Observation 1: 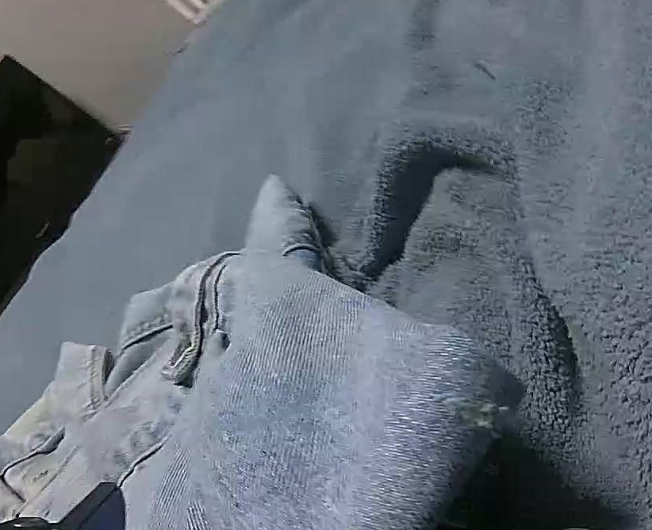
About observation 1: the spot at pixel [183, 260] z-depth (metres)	0.45
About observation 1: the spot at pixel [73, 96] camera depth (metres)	1.72
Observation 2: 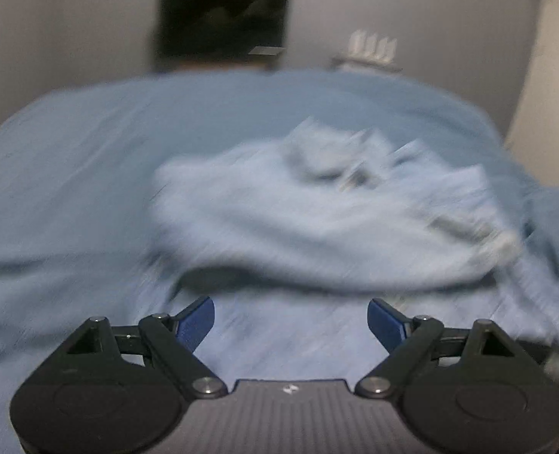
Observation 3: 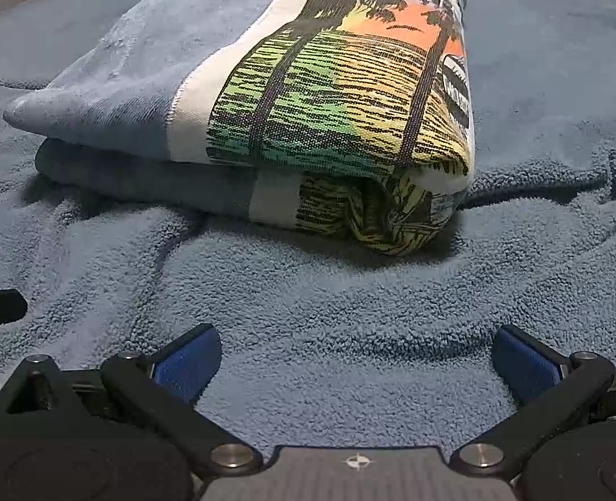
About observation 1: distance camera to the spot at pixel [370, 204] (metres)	0.26
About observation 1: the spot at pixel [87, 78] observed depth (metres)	1.72
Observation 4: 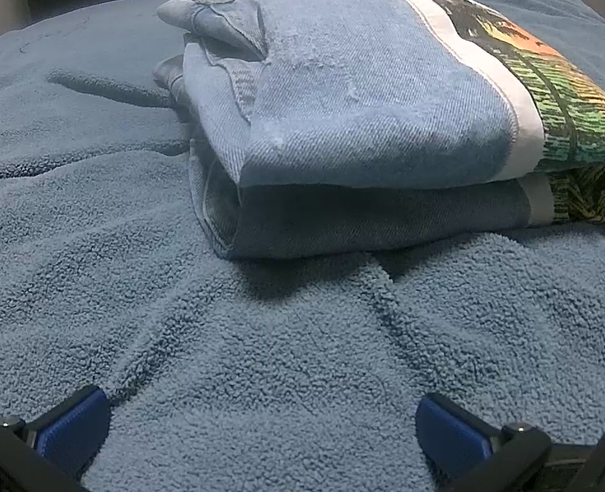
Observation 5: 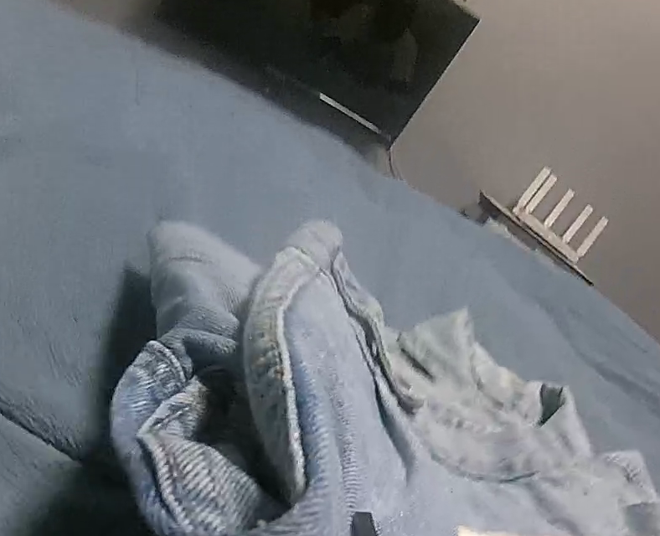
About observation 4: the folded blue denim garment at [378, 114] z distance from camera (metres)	0.18
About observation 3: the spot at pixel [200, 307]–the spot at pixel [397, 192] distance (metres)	0.08
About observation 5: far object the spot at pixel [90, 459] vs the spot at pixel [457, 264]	spot at pixel [457, 264]
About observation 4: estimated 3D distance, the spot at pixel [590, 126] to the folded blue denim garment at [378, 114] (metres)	0.12
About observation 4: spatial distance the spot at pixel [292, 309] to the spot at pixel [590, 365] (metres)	0.12
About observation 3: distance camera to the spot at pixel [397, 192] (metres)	0.15
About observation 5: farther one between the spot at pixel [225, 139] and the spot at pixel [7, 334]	spot at pixel [225, 139]
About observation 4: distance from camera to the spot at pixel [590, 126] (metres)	0.20
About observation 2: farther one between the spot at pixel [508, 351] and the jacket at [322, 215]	jacket at [322, 215]
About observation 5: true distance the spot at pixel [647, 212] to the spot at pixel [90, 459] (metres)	2.05
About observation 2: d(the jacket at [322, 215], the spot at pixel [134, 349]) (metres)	0.27
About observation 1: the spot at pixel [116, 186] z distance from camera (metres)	0.86
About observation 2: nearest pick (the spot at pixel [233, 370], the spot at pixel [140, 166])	spot at pixel [233, 370]
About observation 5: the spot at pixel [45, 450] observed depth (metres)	0.18
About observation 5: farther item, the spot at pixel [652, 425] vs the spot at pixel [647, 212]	spot at pixel [647, 212]
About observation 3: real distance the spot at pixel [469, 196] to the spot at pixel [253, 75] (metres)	0.11
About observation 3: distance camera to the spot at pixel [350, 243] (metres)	0.17
